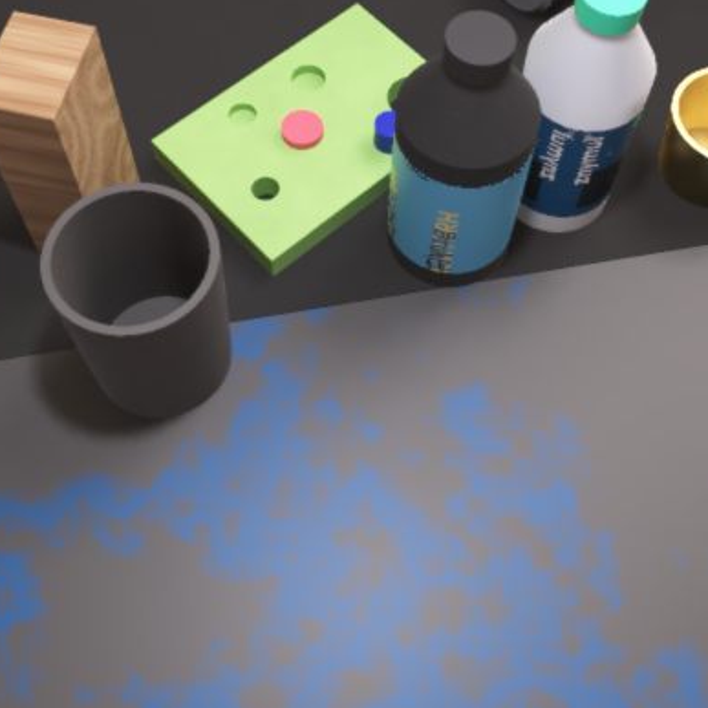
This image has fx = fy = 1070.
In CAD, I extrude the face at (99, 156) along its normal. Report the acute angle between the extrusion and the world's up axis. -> 90°.
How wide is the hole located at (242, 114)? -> 16 millimeters.
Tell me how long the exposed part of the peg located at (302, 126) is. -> 6 millimeters.
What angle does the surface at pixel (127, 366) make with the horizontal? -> 88°.
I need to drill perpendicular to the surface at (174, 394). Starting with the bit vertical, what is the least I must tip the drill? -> 88°.
